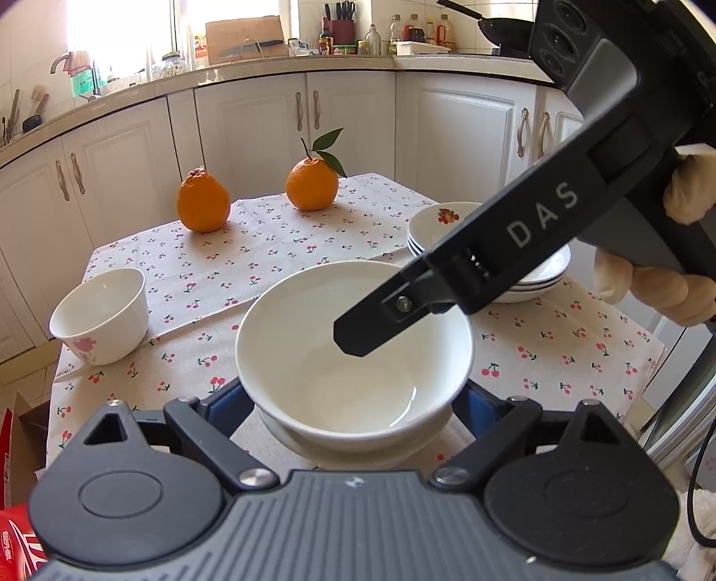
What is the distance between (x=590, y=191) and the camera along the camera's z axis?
6.2cm

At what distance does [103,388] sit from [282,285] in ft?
0.665

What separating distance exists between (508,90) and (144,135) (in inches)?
41.95

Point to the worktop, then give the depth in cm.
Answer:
(278, 250), 39.3 cm

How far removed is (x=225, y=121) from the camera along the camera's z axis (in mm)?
896

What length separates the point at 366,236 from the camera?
421 millimetres

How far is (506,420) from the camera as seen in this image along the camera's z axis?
80 millimetres

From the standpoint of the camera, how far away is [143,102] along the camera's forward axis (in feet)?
2.344

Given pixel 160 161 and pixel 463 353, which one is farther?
pixel 160 161

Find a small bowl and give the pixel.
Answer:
(101, 315)

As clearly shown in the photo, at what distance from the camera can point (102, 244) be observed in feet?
2.848

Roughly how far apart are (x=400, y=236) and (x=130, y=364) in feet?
1.118

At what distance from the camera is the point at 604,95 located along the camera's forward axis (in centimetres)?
9.1

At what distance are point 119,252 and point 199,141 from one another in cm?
65.7

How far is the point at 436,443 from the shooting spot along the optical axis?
19.2cm

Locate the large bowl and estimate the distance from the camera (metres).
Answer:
(343, 391), 0.170 metres

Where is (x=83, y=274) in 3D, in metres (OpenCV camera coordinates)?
(-0.936, -0.091, 0.867)

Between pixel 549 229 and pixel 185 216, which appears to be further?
pixel 185 216

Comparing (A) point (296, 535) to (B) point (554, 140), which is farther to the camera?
(B) point (554, 140)

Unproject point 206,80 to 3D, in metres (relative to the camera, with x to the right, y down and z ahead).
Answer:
(-0.437, -0.650, 0.754)
